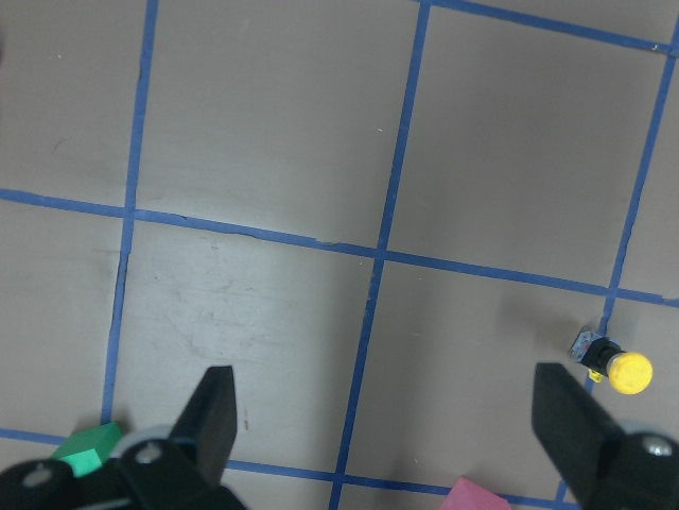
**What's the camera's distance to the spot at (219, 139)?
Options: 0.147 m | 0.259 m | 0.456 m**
0.456 m

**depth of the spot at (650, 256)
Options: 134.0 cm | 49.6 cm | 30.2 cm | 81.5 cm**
49.6 cm

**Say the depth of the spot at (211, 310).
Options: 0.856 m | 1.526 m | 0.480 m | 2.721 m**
0.480 m

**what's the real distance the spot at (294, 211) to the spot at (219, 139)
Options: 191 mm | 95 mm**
95 mm

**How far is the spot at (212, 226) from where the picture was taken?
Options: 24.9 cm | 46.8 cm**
46.8 cm

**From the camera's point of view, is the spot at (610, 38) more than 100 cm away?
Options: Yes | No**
No

